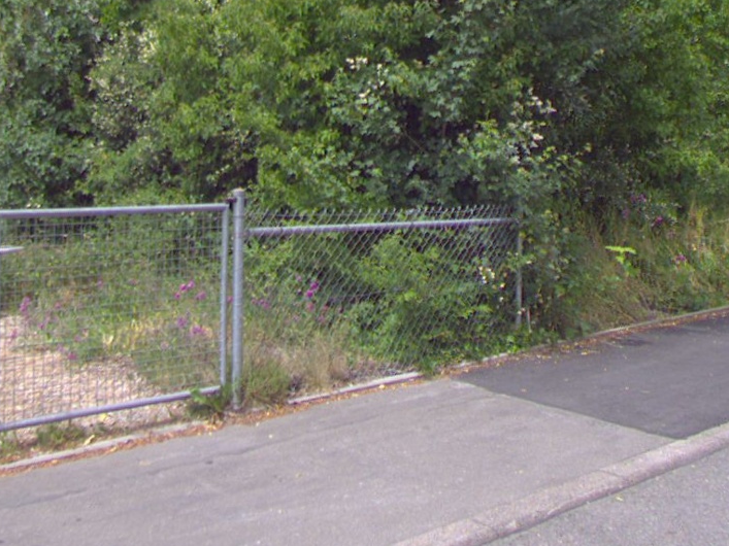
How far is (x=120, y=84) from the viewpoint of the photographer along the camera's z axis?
11.0 metres

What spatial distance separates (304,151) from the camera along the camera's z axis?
296 inches

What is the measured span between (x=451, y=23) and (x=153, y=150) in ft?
14.6

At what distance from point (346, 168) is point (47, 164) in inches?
182

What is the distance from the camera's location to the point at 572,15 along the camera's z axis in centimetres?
769

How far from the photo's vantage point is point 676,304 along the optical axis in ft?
31.9

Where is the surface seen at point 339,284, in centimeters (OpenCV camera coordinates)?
(-20, 8, 759)

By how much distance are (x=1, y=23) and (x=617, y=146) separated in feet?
25.2

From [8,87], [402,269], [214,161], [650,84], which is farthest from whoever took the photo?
[8,87]

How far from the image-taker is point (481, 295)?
25.4 feet

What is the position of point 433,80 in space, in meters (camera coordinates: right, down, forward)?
(0.48, -1.30, 7.23)

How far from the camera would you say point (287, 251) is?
24.9 feet

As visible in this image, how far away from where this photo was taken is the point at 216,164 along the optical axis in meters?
9.95

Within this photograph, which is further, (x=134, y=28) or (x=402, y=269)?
(x=134, y=28)

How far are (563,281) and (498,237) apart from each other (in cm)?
65

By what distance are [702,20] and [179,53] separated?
5.71 metres

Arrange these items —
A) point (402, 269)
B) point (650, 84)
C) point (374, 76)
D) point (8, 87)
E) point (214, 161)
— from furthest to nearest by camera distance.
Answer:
1. point (8, 87)
2. point (650, 84)
3. point (214, 161)
4. point (374, 76)
5. point (402, 269)

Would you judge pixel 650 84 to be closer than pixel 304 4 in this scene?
No

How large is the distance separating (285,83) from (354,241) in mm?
1347

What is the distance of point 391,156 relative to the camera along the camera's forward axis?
304 inches

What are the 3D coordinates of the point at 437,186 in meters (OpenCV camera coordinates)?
(0.53, -0.63, 7.80)

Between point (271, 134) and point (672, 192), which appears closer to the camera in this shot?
point (271, 134)

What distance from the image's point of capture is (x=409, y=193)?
25.3 ft
